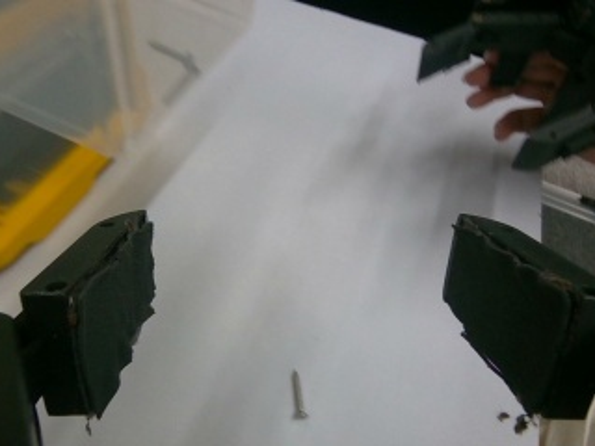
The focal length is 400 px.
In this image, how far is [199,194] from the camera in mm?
280

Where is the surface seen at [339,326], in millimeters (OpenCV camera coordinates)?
(24, 61, 242)

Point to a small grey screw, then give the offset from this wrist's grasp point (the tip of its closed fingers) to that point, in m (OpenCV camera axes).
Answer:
[296,394], offset (-0.001, 0.085, 0.101)

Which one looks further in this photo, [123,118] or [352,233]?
[352,233]

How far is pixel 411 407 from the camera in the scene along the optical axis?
0.22 metres

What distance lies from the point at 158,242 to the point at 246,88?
178mm

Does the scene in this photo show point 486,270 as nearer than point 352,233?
Yes

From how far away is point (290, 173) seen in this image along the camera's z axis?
30.8cm

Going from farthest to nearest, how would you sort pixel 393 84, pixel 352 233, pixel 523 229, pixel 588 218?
pixel 588 218, pixel 393 84, pixel 523 229, pixel 352 233

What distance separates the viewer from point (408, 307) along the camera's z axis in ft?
0.85

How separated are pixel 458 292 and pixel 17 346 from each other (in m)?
0.09

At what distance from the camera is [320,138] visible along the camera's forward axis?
0.34 metres

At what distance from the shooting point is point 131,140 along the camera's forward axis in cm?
13.4

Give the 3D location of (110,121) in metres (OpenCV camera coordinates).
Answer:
(-0.059, -0.032, 0.122)

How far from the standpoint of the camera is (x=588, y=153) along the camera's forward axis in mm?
296

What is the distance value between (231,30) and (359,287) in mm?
167

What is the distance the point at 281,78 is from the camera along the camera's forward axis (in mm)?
377

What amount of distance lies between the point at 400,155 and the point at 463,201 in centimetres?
6.1
